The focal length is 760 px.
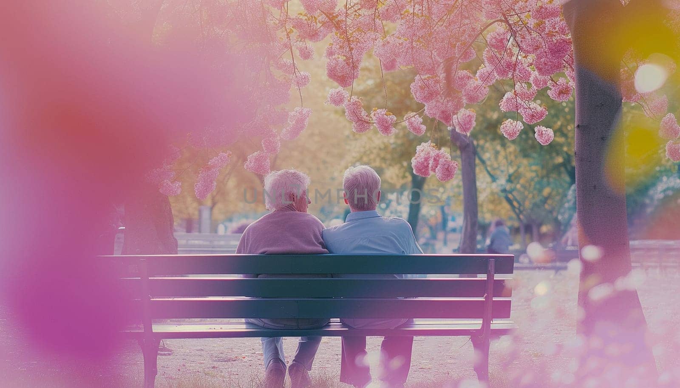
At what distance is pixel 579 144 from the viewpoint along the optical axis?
5.78 metres

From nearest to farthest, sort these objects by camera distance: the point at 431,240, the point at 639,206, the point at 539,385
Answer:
1. the point at 539,385
2. the point at 639,206
3. the point at 431,240

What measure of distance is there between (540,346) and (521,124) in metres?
2.68

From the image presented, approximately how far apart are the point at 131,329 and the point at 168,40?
15.4 ft

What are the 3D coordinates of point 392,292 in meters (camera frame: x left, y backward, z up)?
(-0.32, -4.73, -0.61)

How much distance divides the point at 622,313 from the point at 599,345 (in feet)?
0.96

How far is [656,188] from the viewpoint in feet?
121

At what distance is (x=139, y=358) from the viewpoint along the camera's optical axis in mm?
7164

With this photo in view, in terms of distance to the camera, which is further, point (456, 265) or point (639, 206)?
point (639, 206)

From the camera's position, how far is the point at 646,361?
549 cm

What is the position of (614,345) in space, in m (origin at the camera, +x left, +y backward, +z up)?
(-1.96, -5.46, -1.08)

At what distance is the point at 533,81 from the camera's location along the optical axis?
9.16m

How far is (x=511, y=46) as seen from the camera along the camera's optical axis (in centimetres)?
898

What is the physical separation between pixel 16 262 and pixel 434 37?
4.51 meters

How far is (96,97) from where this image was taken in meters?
6.95

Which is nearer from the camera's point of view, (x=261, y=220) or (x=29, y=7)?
(x=261, y=220)

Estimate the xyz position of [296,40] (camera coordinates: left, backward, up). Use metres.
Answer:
(0.48, -8.51, 1.71)

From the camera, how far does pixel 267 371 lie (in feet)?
16.7

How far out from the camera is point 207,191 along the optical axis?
9875 millimetres

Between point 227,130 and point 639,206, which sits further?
point 639,206

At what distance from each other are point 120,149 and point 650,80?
5.27 m

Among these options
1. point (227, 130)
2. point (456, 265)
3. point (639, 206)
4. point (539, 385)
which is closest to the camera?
point (456, 265)

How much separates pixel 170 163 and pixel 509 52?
4.20 m
